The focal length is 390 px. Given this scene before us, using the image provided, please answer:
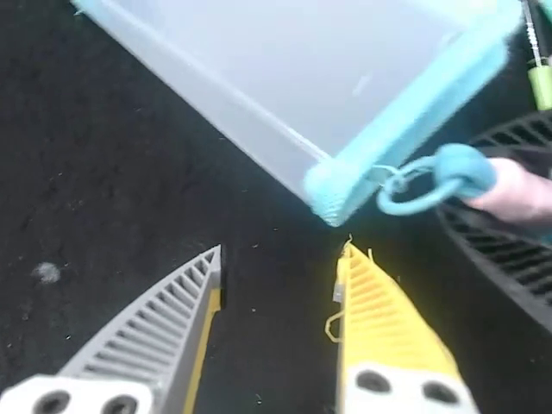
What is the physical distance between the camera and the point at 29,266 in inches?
8.05

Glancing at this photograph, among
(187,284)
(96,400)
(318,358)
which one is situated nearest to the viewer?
(96,400)

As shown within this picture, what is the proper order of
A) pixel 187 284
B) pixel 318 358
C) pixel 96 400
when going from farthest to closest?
pixel 318 358 > pixel 187 284 > pixel 96 400

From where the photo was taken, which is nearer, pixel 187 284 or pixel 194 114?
pixel 187 284

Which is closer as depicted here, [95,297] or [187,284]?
[187,284]

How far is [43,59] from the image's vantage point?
23.2 centimetres

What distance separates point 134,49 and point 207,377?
0.612 feet

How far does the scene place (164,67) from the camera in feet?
0.745

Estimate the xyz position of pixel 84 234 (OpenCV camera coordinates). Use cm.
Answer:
(-9.6, 1.7, 20.8)

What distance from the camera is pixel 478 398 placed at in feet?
0.633

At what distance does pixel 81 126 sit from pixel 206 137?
0.233 ft

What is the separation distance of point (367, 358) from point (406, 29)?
0.210 metres

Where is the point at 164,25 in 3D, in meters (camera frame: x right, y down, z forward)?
(-0.061, -0.105, 0.234)

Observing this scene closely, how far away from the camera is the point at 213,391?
0.192 m

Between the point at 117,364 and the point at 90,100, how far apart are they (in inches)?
7.23

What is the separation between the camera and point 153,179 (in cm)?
21.5

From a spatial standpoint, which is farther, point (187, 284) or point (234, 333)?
point (234, 333)

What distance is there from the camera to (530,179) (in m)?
0.109

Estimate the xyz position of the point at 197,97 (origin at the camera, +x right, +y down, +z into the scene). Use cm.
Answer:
(-3.9, -5.9, 22.2)

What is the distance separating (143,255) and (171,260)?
0.58 inches

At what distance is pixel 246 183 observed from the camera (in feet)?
0.705

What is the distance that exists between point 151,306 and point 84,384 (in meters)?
0.031

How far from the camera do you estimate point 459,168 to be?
4.23 inches
